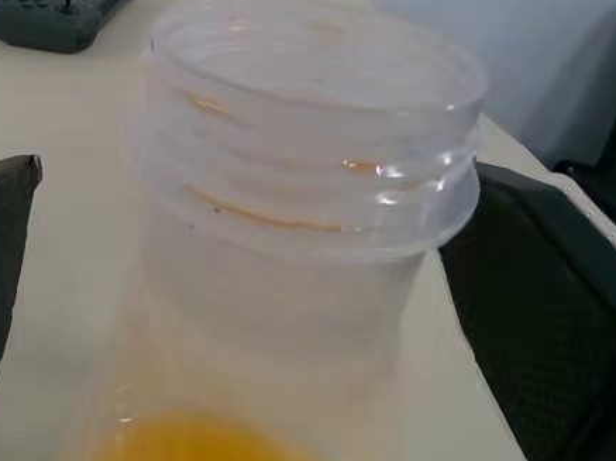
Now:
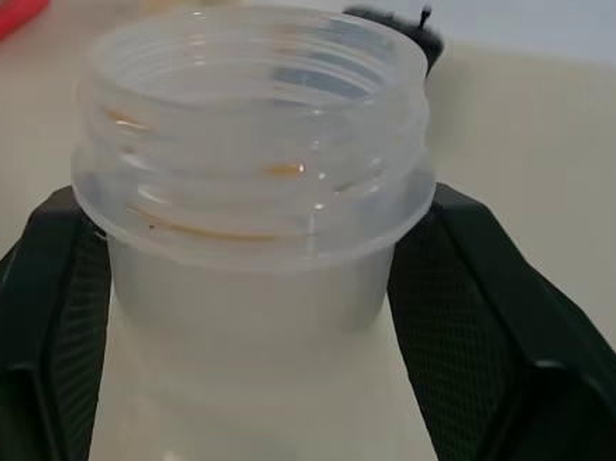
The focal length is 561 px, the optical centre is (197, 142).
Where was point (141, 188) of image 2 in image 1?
moved
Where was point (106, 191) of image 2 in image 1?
moved
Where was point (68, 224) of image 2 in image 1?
on the gripper
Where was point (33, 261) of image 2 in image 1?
on the gripper
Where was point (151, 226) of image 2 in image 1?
moved
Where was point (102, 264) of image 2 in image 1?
on the gripper
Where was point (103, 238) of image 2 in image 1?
on the gripper
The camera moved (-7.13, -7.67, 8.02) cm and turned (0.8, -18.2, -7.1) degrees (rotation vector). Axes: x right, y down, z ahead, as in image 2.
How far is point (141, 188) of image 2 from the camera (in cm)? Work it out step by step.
In image 1: it moved, so can't triangulate
Depth by eye ~ 7.0 cm
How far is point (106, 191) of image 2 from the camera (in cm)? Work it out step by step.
In image 1: it moved, so can't triangulate
Depth by eye ~ 7.2 cm
